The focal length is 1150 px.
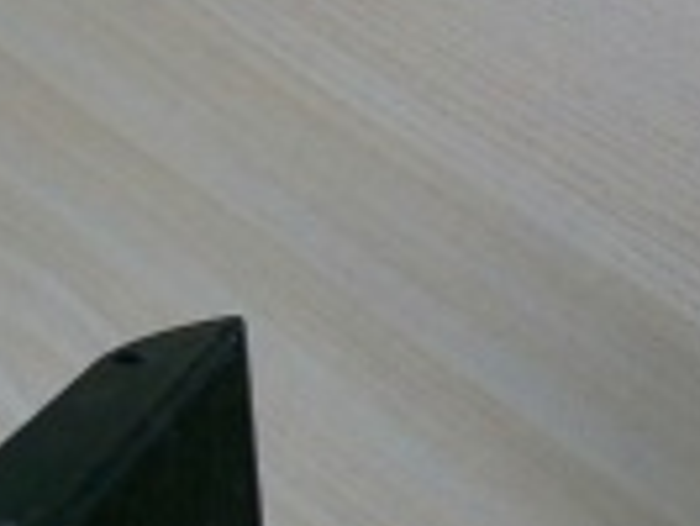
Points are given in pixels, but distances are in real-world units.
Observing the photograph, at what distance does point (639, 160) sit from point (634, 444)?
0.048 meters

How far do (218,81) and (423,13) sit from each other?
1.61 inches

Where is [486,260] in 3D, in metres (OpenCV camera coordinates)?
(0.024, 0.000, 0.196)

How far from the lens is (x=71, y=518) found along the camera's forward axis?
73mm

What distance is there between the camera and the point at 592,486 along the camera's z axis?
0.589ft

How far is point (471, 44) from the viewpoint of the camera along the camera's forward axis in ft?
0.680

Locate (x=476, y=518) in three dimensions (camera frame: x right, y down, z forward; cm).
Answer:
(2.1, 4.2, 18.5)

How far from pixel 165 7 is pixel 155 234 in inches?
1.78

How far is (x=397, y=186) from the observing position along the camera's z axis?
205 mm

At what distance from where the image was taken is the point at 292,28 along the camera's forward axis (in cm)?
22.2

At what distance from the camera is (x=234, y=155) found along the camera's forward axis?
0.719ft

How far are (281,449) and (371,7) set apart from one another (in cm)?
8.2

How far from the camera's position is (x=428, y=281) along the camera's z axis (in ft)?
0.652

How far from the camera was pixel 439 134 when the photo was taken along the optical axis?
0.205m

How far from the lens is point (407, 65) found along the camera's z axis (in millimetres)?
211

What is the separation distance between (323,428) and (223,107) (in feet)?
0.210

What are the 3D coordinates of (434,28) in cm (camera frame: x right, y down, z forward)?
(1.6, -4.2, 21.1)
